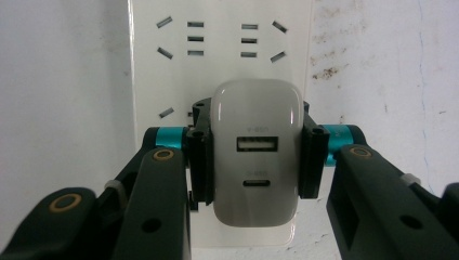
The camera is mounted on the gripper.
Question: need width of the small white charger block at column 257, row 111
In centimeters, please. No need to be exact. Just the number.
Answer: 3

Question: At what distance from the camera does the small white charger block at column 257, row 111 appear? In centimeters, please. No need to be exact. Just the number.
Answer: 8

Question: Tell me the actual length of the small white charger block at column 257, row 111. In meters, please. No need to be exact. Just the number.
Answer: 0.06

